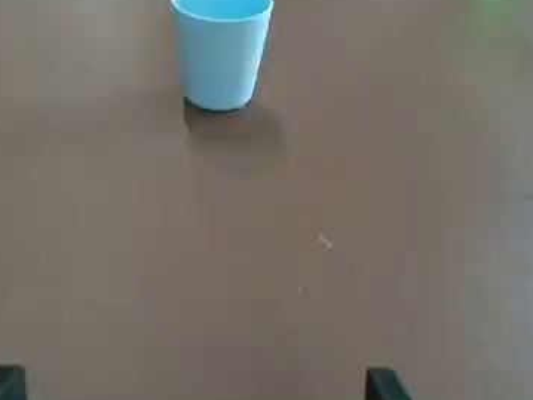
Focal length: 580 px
Prompt: How far are the gripper fingertips from the light-blue cup, in mm? Format: JSON
Response: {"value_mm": 299}

